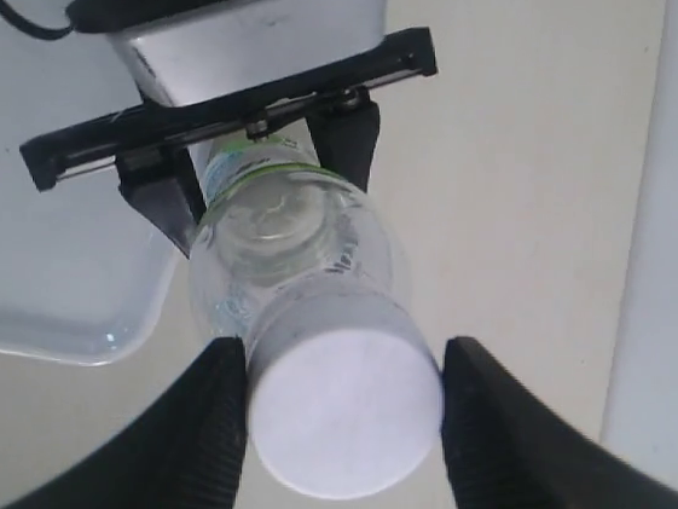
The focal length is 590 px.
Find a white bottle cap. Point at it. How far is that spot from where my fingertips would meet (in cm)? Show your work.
Where the fingertips would meet: at (347, 383), depth ≈ 12.0 cm
White bottle cap: at (331, 443), depth ≈ 7.9 cm
Forward = object depth - fingertip depth = 7.9 - 12.0 = -4.1 cm
Right of the fingertips ≈ -0.3 cm
Down from the fingertips ≈ -0.4 cm
Straight-line distance = sqrt(forward^2 + right^2 + down^2) = sqrt((-4.1)^2 + (-0.3)^2 + (-0.4)^2) = 4.1 cm
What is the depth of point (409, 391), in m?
0.11
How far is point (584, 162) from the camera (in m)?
0.43
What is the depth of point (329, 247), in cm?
15.3
